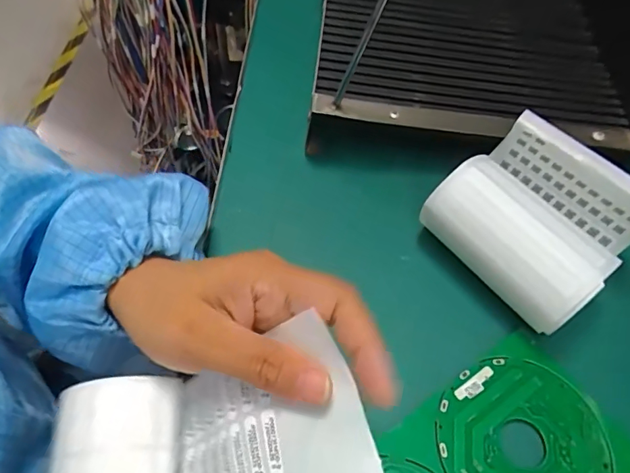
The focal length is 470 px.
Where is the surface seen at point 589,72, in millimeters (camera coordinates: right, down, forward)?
(242, -144, 412)

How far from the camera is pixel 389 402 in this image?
16.6 centimetres

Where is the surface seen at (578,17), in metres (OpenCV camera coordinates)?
(0.186, -0.154, 0.331)

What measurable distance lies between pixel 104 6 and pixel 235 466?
75.8 centimetres

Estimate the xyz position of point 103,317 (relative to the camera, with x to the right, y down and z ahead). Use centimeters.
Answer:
(-9.7, 3.7, 21.3)

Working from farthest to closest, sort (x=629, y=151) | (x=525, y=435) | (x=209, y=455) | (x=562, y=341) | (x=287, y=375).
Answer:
(x=629, y=151), (x=562, y=341), (x=525, y=435), (x=209, y=455), (x=287, y=375)

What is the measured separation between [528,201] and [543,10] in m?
0.154

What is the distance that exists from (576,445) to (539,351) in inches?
1.87

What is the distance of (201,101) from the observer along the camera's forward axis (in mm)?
833

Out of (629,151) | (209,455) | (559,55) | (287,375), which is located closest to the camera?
(287,375)

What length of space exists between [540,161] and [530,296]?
8.4 centimetres

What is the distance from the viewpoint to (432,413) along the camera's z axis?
0.759 ft

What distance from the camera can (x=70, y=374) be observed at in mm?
356

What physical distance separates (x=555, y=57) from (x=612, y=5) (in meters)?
0.071

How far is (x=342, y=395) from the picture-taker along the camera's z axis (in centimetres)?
17.4

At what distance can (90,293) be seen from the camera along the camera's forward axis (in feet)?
0.683

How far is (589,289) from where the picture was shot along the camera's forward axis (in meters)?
0.226

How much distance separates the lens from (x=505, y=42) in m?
0.363

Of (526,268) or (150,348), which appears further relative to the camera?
(526,268)

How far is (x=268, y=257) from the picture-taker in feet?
0.630

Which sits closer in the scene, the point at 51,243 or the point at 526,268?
the point at 51,243

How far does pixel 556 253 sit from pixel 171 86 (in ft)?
2.392
